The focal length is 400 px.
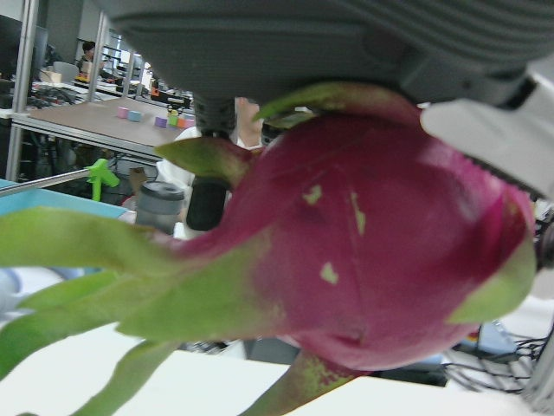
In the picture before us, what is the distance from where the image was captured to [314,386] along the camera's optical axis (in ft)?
0.440

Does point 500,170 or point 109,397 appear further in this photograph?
point 109,397

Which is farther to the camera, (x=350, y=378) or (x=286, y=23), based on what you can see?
(x=350, y=378)

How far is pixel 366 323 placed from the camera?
0.316ft

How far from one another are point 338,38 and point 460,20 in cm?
2.3

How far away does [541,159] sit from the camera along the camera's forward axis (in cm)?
8.0

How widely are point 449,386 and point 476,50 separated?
752mm

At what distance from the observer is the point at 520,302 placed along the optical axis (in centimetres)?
9.8

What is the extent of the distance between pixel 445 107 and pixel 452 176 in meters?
0.021

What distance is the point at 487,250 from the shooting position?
0.319 feet

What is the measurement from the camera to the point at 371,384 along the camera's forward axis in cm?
55.5

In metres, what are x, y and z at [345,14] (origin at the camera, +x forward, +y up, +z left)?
(0.074, 0.035, -0.012)

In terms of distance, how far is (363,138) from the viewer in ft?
0.328

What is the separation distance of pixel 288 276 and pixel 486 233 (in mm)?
49

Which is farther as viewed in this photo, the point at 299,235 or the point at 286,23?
the point at 299,235

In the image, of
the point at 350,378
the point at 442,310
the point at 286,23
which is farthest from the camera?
the point at 350,378

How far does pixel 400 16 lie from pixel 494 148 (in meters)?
0.036

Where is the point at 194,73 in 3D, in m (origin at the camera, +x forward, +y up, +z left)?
(0.095, 0.032, 0.020)

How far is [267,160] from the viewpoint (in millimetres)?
109

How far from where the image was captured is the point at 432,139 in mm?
98

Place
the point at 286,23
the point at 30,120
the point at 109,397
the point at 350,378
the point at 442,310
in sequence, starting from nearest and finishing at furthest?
the point at 286,23, the point at 442,310, the point at 350,378, the point at 109,397, the point at 30,120

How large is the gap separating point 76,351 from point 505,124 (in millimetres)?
517

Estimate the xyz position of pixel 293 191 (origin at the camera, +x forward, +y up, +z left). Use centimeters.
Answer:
(9.9, 0.4, -0.4)
